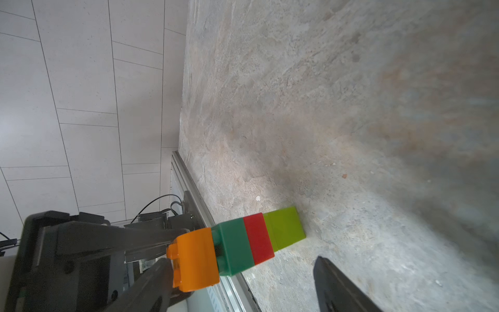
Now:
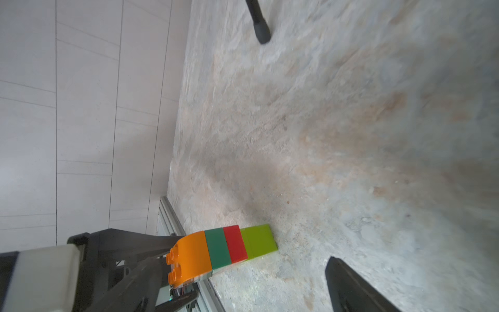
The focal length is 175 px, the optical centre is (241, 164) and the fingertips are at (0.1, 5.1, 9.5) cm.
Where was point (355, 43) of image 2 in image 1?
out of view
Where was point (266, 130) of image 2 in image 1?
[317, 65]
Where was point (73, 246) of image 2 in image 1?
[14, 254]
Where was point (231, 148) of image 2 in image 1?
[256, 95]
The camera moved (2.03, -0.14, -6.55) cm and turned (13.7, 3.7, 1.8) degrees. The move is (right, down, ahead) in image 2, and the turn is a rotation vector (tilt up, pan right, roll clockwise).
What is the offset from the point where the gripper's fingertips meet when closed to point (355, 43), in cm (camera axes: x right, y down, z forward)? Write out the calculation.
Match in image 1: out of view, so can't triangulate
Depth ≈ 15.3 cm
Right of the camera ≈ 10.0 cm
Down from the camera ≈ -9.9 cm
Offset = (right, down, depth) - fingertips = (10.0, -9.9, 15.3) - (0.1, 5.1, 9.5) = (9.9, -15.0, 5.8) cm
Between the fingers? no
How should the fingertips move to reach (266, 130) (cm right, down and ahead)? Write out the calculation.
Match in image 1: (317, 65)
Lens distortion: small
Corrected for the turn = (317, 65) rotated by (-13.7, -3.7, -1.8) degrees = (295, 114)
Disparity in x = 295 - 266 = 29 px
Pixels from centre = 295 - 241 = 54 px
Depth = (focal length * move right - pixels from centre * move ahead) / disparity = (175 * 2.03 - 54 * (-6.55)) / 29 = (355.25 - (-353.7)) / 29 = 708.95 / 29 = 24.4 cm
Right of the camera ≈ 3.5 cm
Down from the camera ≈ -4.4 cm
Offset = (right, down, depth) - fingertips = (3.5, -4.4, 24.4) - (0.1, 5.1, 9.5) = (3.4, -9.5, 14.9) cm
Between the fingers? no
